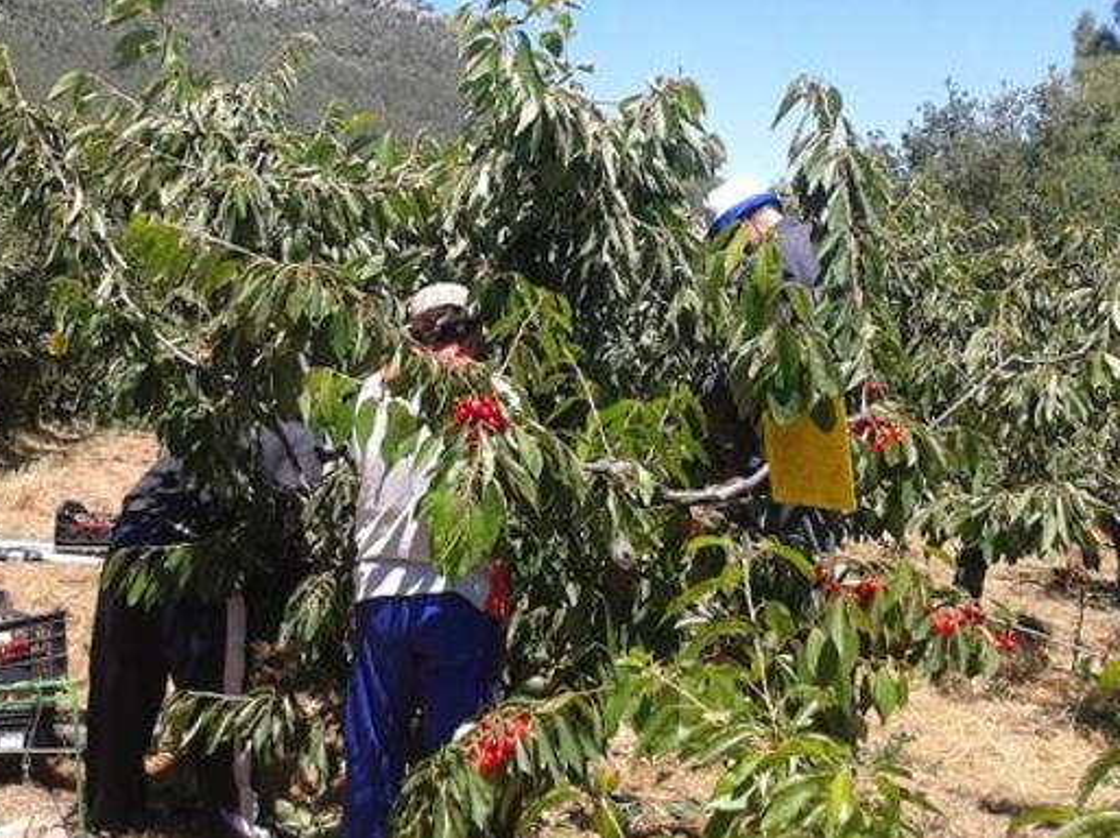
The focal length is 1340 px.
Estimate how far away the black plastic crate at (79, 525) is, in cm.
822.7
